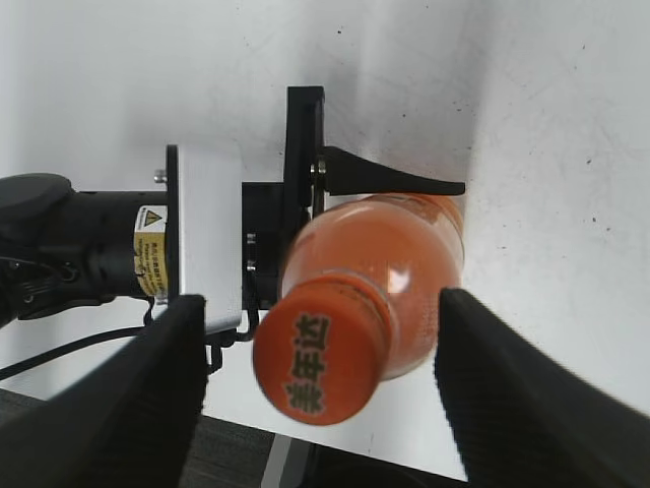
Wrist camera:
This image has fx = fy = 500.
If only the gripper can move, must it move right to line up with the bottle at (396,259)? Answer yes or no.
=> yes
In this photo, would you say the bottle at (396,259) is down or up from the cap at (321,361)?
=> up
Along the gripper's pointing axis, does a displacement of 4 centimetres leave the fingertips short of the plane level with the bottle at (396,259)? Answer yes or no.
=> no
